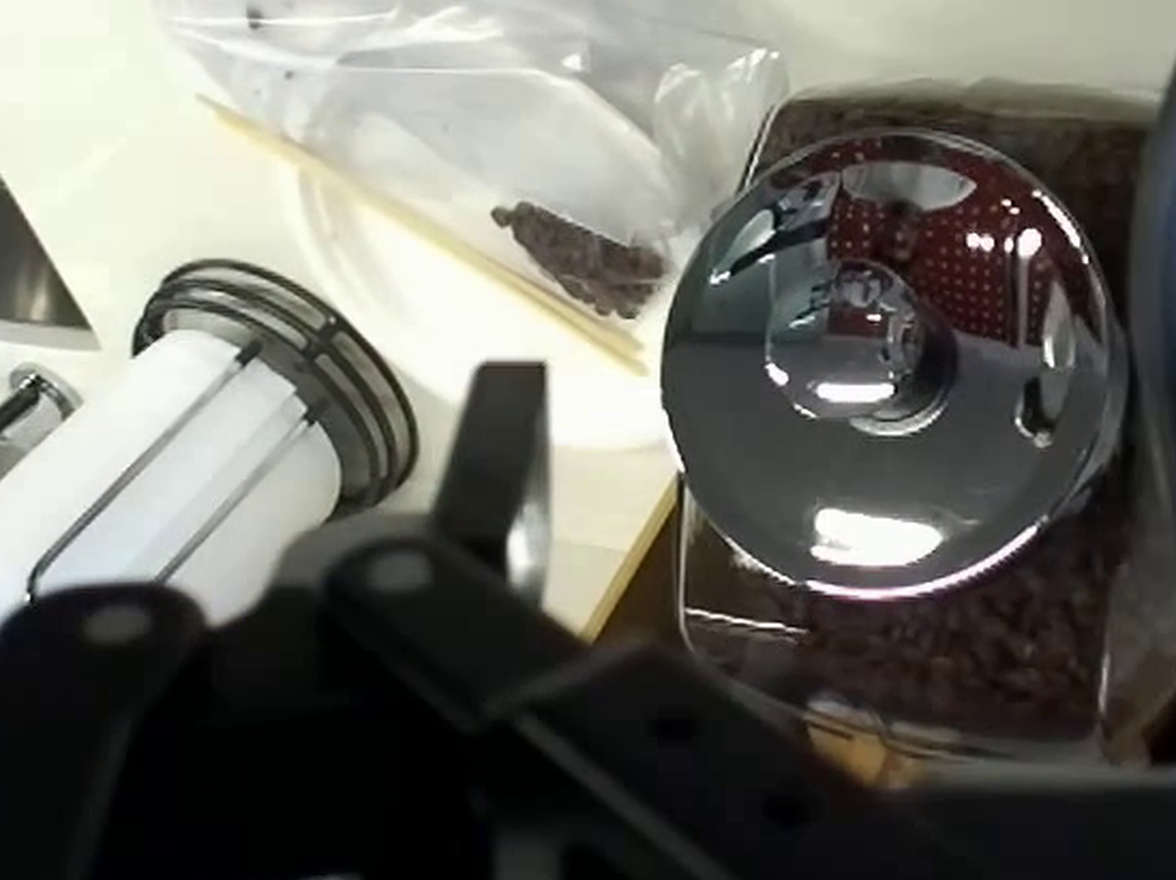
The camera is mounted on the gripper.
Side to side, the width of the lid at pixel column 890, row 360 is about 0.126 m.
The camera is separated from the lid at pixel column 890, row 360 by 0.409 m.
